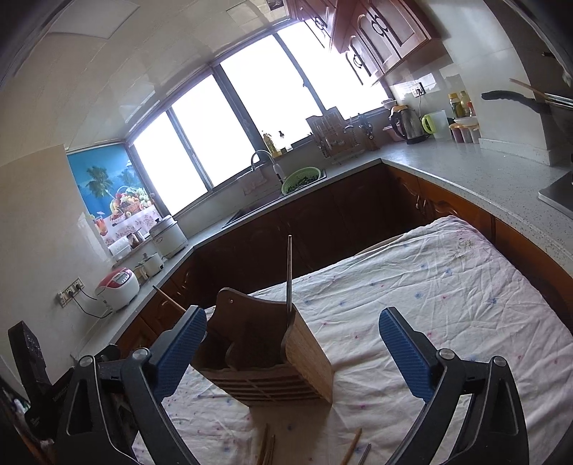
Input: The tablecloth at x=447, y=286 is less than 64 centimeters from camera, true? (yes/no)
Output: Yes.
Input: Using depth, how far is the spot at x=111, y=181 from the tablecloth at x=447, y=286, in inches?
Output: 100.2 inches.
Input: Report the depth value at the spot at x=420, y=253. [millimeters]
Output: 396 millimeters.
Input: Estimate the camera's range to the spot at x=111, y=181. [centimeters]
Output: 160.1 centimeters.
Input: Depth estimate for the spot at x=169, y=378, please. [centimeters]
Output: 6.5 centimeters.
